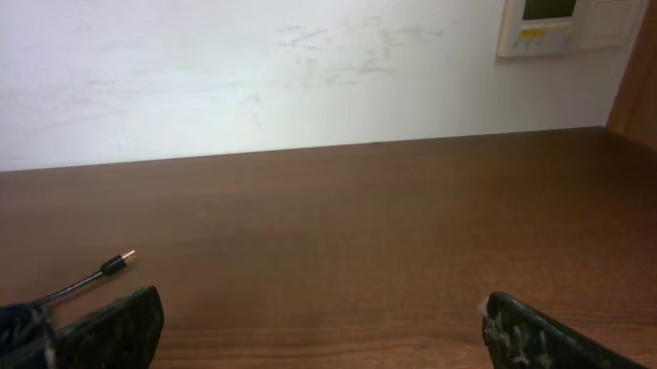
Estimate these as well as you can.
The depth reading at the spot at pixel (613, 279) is 31 centimetres.
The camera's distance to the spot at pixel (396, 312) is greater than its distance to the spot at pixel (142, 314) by 21 centimetres.
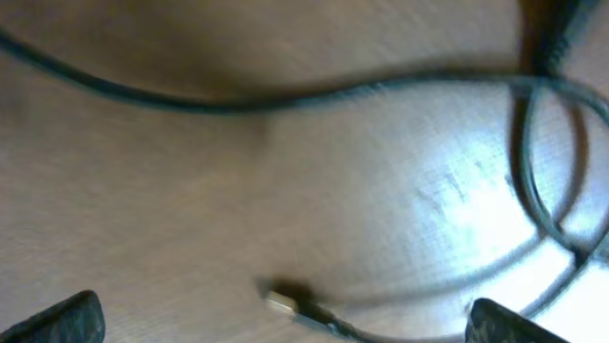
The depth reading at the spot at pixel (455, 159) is 16 centimetres.
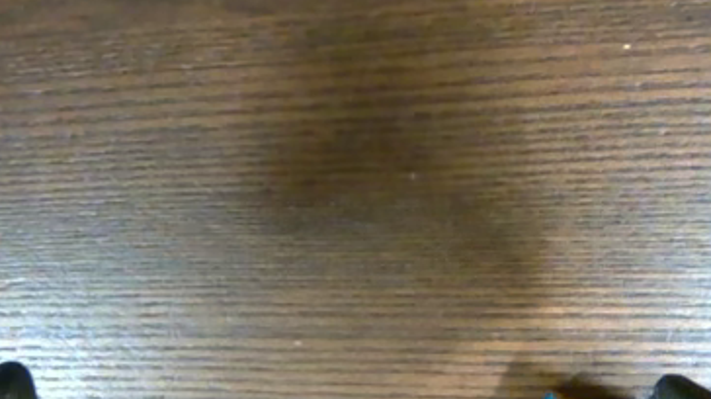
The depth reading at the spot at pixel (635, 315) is 12 centimetres.
